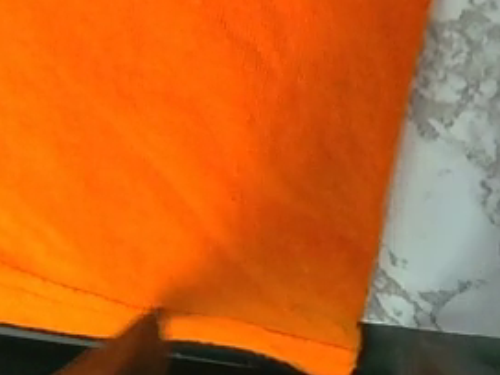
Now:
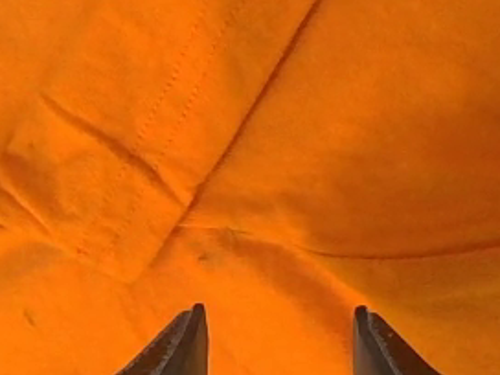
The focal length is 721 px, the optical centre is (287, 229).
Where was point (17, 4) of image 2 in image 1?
out of view
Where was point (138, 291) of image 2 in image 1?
out of view
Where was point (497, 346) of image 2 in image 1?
out of view
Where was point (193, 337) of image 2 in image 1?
on the gripper
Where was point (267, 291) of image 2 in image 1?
out of view
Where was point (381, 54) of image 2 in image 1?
out of view
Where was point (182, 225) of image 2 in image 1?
out of view
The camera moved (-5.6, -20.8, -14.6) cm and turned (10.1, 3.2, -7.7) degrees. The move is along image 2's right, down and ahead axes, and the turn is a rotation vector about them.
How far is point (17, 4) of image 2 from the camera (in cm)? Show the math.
Match in image 1: out of view, so can't triangulate
Estimated depth ~ 20.0 cm
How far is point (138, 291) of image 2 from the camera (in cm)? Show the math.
Match in image 1: out of view, so can't triangulate
Estimated depth ~ 21.8 cm
